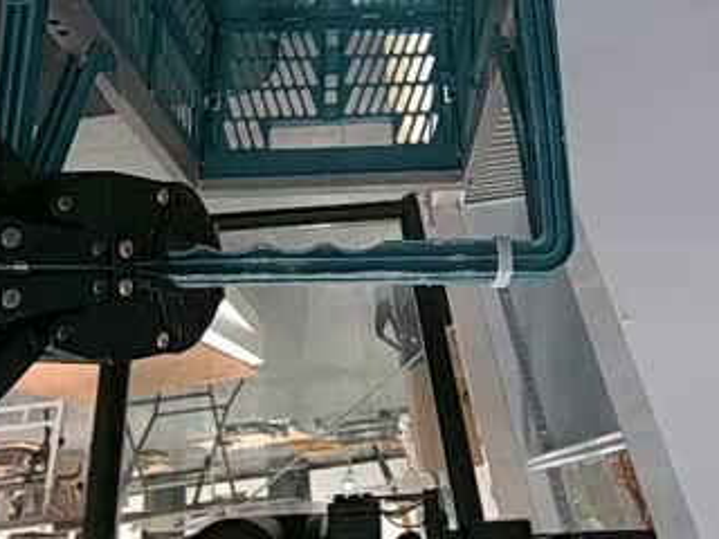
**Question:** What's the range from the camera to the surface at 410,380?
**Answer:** Looks like 0.820 m.

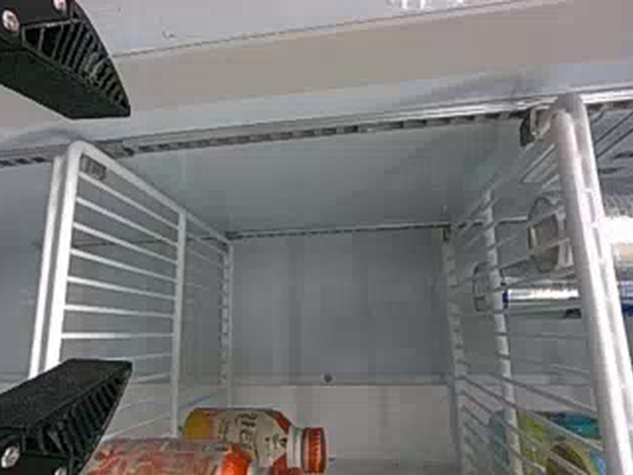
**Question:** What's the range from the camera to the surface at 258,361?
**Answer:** Looks like 0.555 m.

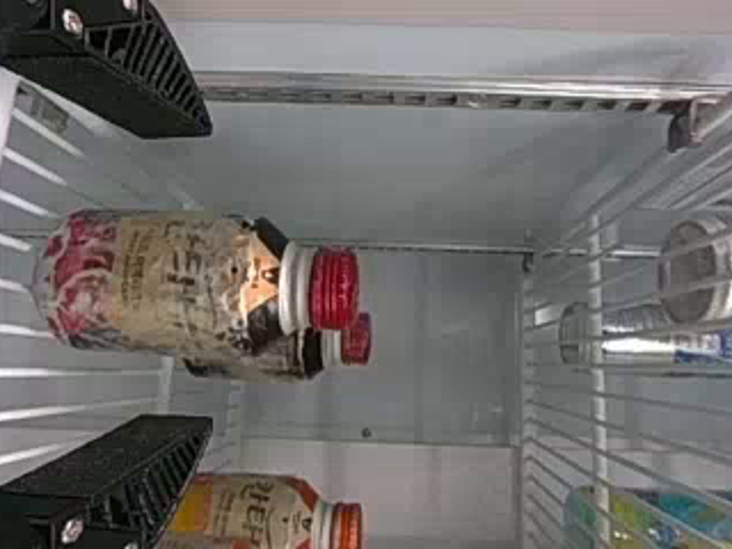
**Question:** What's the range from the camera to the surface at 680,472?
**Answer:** Looks like 0.447 m.

